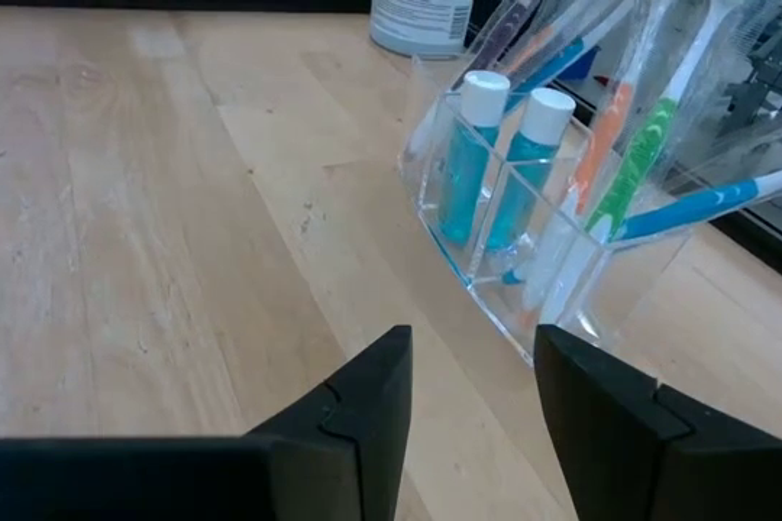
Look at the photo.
Figure out the length of the small blue bottle @ (485, 89). Give it in inches. Tell me briefly. -> Roughly 3.7 inches at its longest.
Next: the toothbrush @ (704, 204) or the small blue bottle @ (485, 89), which is closer to the camera? Tell me briefly. -> Should be the toothbrush.
What's the distance between the small blue bottle @ (485, 89) and the toothbrush @ (704, 204)? Give it in inches. Tell me briefly. -> Estimated: 4.2 inches.
